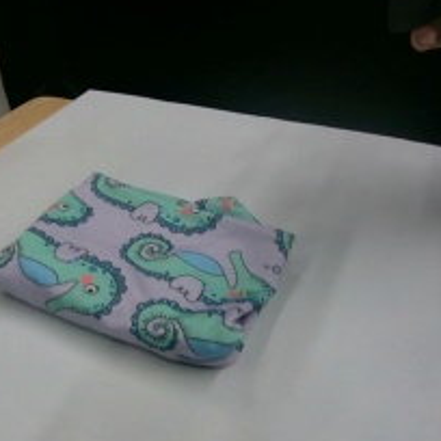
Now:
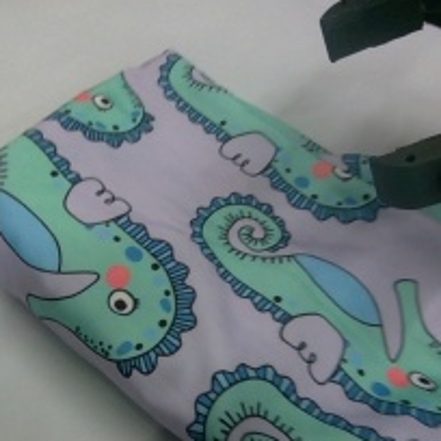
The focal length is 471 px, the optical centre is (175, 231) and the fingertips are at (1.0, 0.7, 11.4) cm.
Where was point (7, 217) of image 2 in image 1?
[28, 267]
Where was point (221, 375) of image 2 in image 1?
[141, 304]
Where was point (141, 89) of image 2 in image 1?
[83, 196]
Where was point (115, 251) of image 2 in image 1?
[83, 269]
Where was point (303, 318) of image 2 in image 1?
[181, 277]
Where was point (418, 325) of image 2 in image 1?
[244, 270]
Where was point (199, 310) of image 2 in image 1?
[128, 283]
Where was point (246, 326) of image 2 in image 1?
[151, 286]
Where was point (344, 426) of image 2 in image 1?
[201, 312]
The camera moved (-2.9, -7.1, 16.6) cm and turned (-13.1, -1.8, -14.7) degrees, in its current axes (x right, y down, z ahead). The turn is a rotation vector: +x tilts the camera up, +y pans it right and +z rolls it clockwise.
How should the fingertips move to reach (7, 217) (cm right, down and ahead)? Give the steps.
Match in image 1: (28, 267)
Lens distortion: small
Corrected for the turn = (28, 267) rotated by (13.1, 1.8, 14.7) degrees = (51, 123)
Disparity in y = 123 - 217 = -94 px
Pixels from centre = 123 - 231 = -108 px
Depth = (focal length * move down - pixels from centre * move ahead) / disparity = (471 * (-7.1) - (-108) * 16.6) / (-94) = (-3344.1 - (-1792.8)) / (-94) = -1551.3 / (-94) = 16.5 cm
Right of the camera = (x - centre x) * depth / focal length = (7 - 175) * 16.5 / 471 = -5.9 cm
Down from the camera = (y - centre y) * depth / focal length = (217 - 231) * 16.5 / 471 = -0.5 cm
Offset = (right, down, depth) - fingertips = (-5.9, -0.5, 16.5) - (1.0, 0.7, 11.4) = (-6.9, -1.2, 5.1) cm
Between the fingers? no
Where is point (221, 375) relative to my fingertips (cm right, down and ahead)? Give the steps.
Match in image 1: (141, 304)
Lens distortion: small
Corrected for the turn = (141, 304) rotated by (13.1, 1.8, 14.7) degrees = (152, 188)
Disparity in y = 188 - 375 = -187 px
Pixels from centre = 188 - 231 = -43 px
Depth = (focal length * move down - pixels from centre * move ahead) / disparity = (471 * (-7.1) - (-43) * 16.6) / (-187) = (-3344.1 - (-713.8)) / (-187) = -2630.3 / (-187) = 14.1 cm
Right of the camera = (x - centre x) * depth / focal length = (221 - 175) * 14.1 / 471 = 1.4 cm
Down from the camera = (y - centre y) * depth / focal length = (375 - 231) * 14.1 / 471 = 4.3 cm
Offset = (right, down, depth) - fingertips = (1.4, 4.3, 14.1) - (1.0, 0.7, 11.4) = (0.4, 3.6, 2.7) cm
Between the fingers? no
